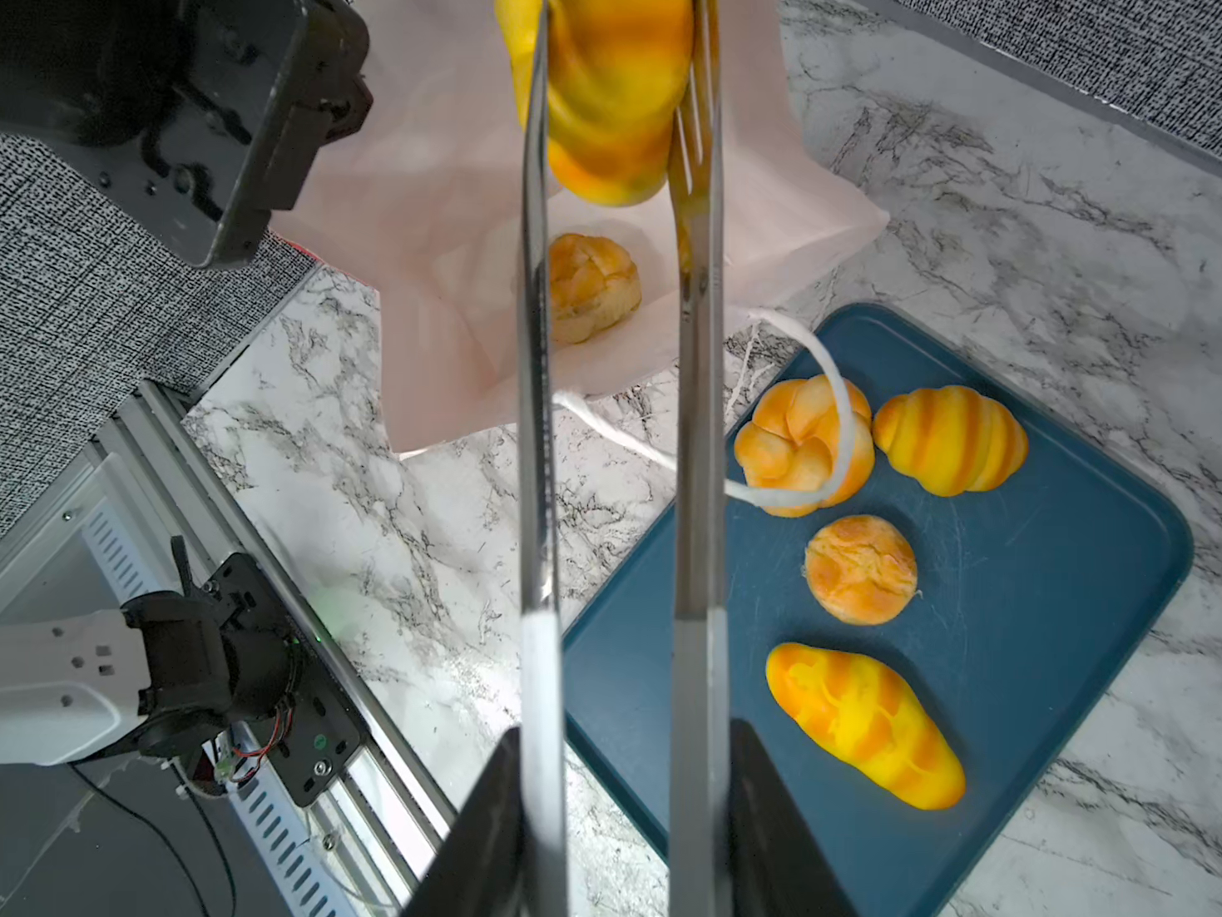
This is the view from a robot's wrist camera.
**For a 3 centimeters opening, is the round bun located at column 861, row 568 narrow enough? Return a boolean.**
False

